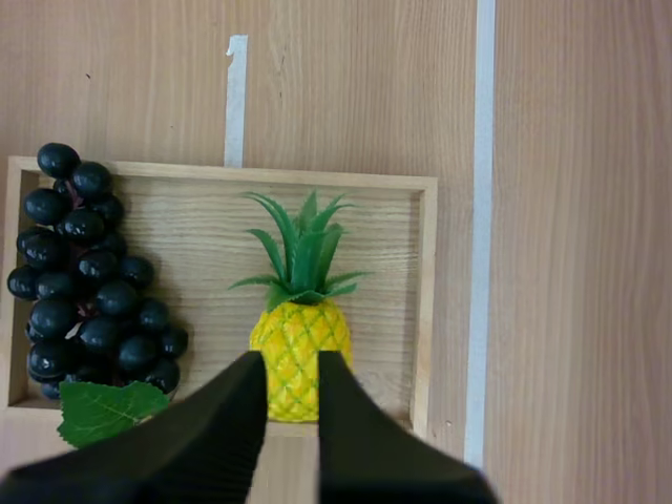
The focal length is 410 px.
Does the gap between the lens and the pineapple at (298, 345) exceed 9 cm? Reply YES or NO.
YES
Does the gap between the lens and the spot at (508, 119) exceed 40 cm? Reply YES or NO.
NO
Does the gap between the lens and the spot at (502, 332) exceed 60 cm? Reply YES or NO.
NO
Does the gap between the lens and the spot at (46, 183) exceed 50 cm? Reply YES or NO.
NO
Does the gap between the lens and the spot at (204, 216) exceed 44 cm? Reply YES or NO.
NO
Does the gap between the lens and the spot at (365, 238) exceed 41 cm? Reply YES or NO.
NO
